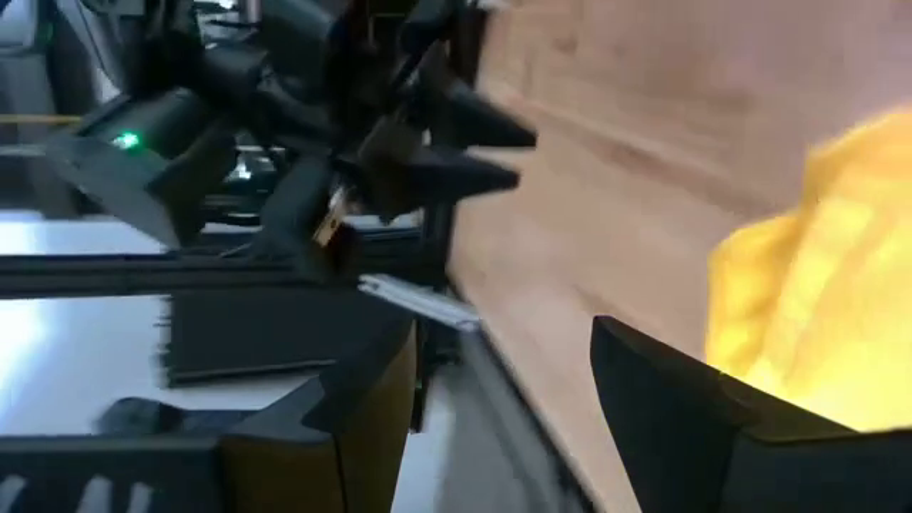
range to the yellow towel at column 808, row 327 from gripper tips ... 0.140 metres
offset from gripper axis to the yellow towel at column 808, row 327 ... right: 0.122 metres and down: 0.031 metres
